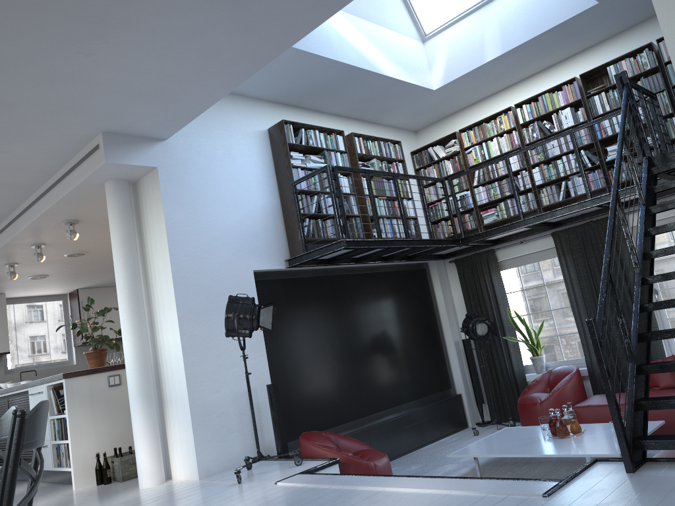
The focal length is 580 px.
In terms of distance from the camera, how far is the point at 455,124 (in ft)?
28.9

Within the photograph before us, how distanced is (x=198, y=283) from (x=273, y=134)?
7.00ft

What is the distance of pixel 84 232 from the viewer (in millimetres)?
7714

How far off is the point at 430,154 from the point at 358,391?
12.3ft

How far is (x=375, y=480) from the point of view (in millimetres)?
3984

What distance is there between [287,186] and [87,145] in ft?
7.13

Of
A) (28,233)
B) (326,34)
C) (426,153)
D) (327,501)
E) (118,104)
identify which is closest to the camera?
(327,501)

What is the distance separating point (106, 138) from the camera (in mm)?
5543

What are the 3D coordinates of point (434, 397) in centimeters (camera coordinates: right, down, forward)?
(134, 232, 807)

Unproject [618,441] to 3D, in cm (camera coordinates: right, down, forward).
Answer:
(153, 115, 317)

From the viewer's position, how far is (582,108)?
721cm

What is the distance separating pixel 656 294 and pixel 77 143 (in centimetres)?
662

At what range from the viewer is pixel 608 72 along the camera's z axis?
7.24 metres

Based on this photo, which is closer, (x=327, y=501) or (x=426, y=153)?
(x=327, y=501)

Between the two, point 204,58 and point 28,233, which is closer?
point 204,58

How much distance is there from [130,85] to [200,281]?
6.63ft

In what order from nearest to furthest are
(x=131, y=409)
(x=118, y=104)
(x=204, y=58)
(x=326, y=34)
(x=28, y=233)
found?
1. (x=204, y=58)
2. (x=118, y=104)
3. (x=131, y=409)
4. (x=326, y=34)
5. (x=28, y=233)

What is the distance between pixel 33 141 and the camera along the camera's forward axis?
5.45 m

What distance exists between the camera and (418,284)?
27.9 feet

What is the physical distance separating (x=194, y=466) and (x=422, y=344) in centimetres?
385

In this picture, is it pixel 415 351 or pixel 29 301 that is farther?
pixel 29 301

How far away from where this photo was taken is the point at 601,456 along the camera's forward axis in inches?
184

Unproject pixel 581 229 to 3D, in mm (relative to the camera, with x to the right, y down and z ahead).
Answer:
(3077, 0, 7380)
